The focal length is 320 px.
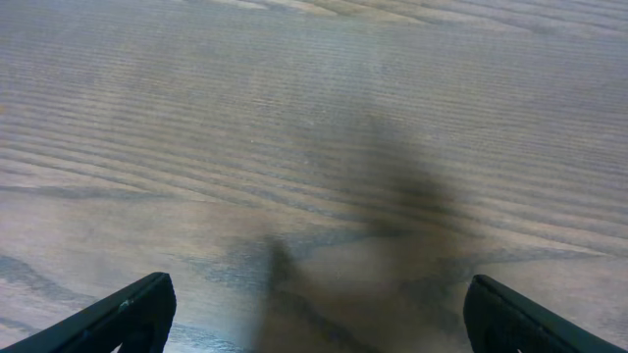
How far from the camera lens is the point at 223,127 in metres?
0.218

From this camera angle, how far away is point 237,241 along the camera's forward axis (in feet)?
0.597

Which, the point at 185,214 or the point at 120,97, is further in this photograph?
the point at 120,97

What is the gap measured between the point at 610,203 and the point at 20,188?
0.364 meters

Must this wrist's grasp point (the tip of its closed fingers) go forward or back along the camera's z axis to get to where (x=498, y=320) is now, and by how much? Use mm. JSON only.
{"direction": "back", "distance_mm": 17}

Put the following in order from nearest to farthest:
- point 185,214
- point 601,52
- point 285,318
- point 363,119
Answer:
1. point 285,318
2. point 185,214
3. point 363,119
4. point 601,52

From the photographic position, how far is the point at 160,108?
8.93 inches

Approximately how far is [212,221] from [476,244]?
0.152 m

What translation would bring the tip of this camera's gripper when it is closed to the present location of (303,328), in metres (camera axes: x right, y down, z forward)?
(-0.005, 0.043, 0.066)

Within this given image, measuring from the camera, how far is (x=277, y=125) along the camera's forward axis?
0.716ft

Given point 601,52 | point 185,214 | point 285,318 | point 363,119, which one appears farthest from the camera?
point 601,52

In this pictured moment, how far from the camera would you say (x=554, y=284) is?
16.8 cm

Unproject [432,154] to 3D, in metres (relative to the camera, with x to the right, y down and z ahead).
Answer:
(0.075, -0.015, 0.206)

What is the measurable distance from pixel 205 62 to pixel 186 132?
0.066m

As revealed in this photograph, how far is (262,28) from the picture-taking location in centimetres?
26.3

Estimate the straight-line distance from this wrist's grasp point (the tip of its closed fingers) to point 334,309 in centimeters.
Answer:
7.9

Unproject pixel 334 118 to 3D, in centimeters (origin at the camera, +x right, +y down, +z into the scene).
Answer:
(1.3, -4.1, 22.0)

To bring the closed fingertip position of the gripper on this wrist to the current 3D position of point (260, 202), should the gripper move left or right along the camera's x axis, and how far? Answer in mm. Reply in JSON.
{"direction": "left", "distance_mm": 32}

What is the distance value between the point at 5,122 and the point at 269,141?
0.623 ft

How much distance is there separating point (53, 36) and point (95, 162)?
0.142 metres

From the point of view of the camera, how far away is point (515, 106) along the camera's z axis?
0.730 ft

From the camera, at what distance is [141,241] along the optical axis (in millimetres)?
183

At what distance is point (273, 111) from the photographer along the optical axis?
224 millimetres

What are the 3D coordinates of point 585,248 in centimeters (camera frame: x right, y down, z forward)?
(15.1, 4.0, 17.6)

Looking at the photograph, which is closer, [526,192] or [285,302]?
[285,302]

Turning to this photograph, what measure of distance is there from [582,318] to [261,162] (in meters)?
0.194

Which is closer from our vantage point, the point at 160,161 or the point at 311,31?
the point at 160,161
